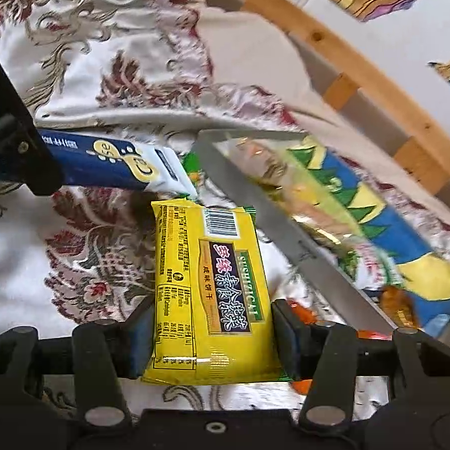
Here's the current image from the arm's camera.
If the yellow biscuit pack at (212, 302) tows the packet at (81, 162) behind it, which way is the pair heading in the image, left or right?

right

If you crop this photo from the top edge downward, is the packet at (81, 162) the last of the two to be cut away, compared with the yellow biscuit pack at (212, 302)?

no

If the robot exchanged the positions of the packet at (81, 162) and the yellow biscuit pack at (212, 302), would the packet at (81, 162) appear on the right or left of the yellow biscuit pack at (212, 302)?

right

